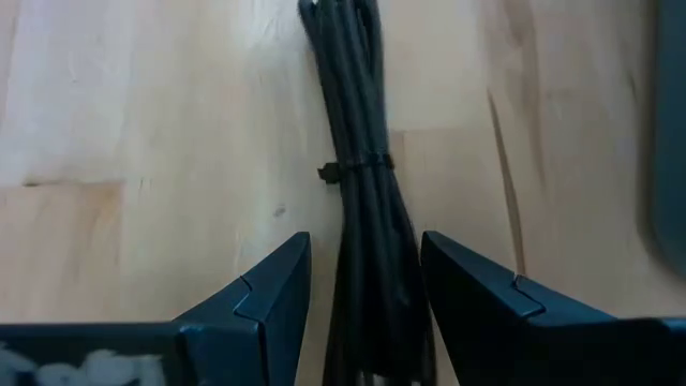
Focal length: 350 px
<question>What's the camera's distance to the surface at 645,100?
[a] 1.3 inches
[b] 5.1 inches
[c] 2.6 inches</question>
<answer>b</answer>
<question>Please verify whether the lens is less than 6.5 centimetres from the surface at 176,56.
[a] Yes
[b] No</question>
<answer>b</answer>
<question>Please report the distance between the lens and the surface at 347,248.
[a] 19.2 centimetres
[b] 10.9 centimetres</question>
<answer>b</answer>
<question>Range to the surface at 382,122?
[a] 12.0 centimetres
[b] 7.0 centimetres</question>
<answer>a</answer>
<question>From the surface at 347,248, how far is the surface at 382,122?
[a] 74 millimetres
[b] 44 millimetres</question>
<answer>b</answer>
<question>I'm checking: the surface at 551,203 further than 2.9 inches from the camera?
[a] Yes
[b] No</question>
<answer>a</answer>
